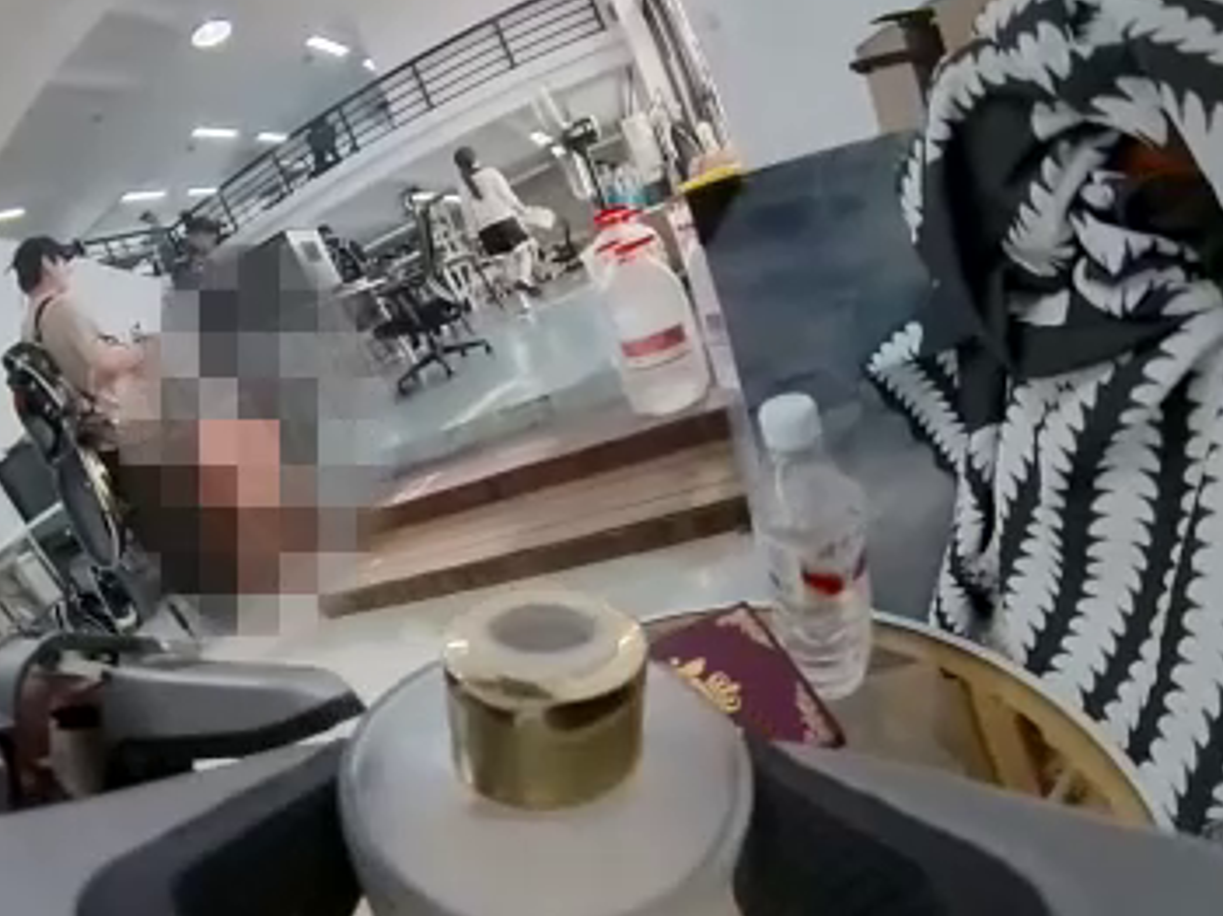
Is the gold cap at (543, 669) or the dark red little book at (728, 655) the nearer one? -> the gold cap
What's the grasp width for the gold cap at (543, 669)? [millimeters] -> 25 millimeters
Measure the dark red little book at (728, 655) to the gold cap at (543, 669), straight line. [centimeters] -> 36.3 centimeters
